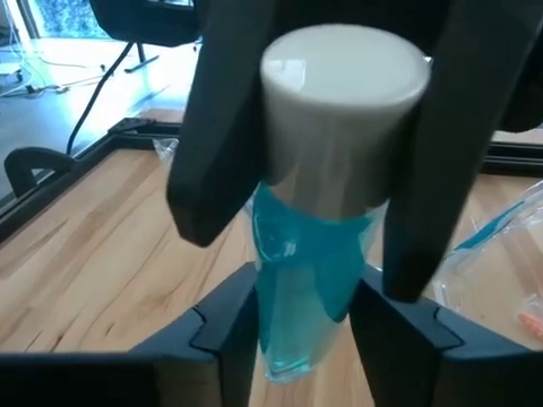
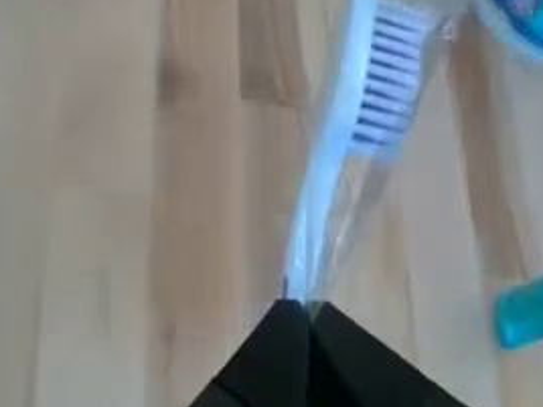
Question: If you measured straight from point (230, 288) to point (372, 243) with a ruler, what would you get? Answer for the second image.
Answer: Somewhere around 8.0 centimetres.

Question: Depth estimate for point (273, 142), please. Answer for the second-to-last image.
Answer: 5.2 centimetres or so.

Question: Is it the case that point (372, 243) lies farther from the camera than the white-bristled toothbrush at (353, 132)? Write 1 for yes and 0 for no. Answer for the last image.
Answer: 1

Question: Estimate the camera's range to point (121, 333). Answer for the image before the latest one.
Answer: Point (121, 333) sits about 30.4 centimetres away.

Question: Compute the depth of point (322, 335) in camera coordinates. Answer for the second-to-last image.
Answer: The depth is 9.1 centimetres.

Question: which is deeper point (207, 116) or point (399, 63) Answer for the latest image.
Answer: Point (207, 116), it's more distant.

